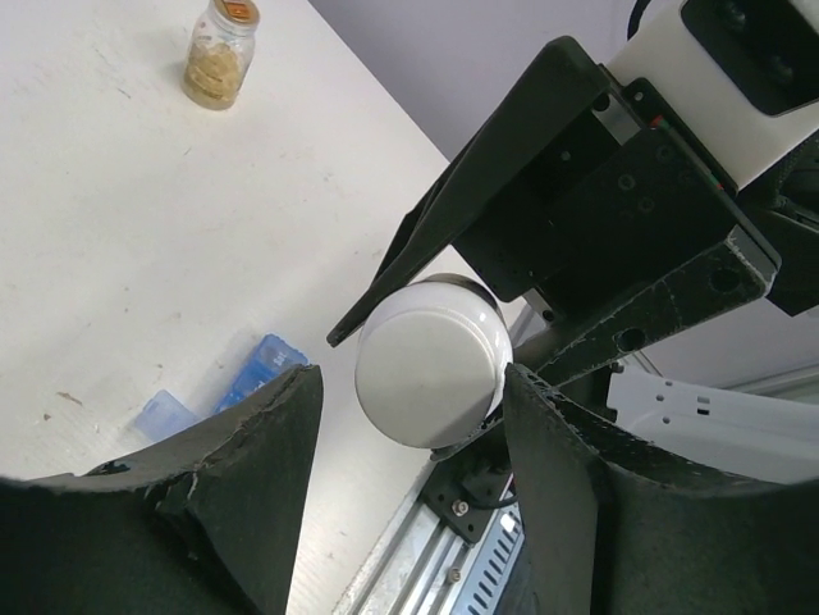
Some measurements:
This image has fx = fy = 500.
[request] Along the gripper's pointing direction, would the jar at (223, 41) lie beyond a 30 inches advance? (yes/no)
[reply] No.
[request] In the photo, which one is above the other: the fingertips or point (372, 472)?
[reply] The fingertips.
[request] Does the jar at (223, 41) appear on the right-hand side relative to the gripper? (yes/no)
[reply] No.
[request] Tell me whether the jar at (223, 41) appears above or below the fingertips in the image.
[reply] Above.
